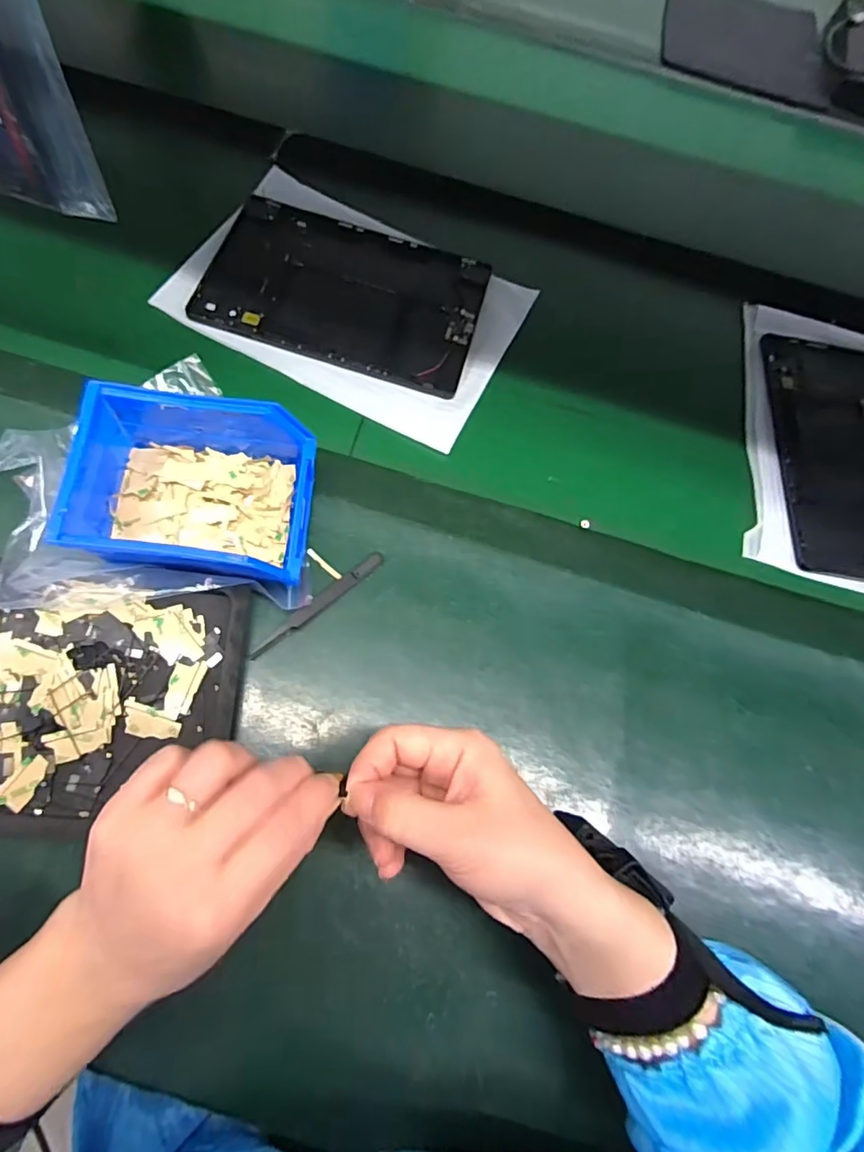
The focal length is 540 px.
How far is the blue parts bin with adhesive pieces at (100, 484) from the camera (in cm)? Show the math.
Edges: (65, 464), (311, 506)
Real span across the view ≈ 16.6 cm
Span in pixels = √((311 - 65)² + (506 - 464)²) = 250 px
Depth = focal length · real span / span in pixels = 540 · 16.6 / 250 = 35.9 cm
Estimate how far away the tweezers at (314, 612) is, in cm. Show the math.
Edges: (249, 658), (381, 555)
Real span across the view ≈ 11.5 cm
Span in pixels = √((381 - 249)² + (658 - 555)²) = 167 px
Depth = focal length · real span / span in pixels = 540 · 11.5 / 167 = 37.2 cm
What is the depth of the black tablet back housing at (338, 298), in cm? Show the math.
Edges: (212, 258), (473, 335)
Real span across the view ≈ 23.9 cm
Span in pixels = √((473 - 212)² + (335 - 258)²) = 272 px
Depth = focal length · real span / span in pixels = 540 · 23.9 / 272 = 47.4 cm
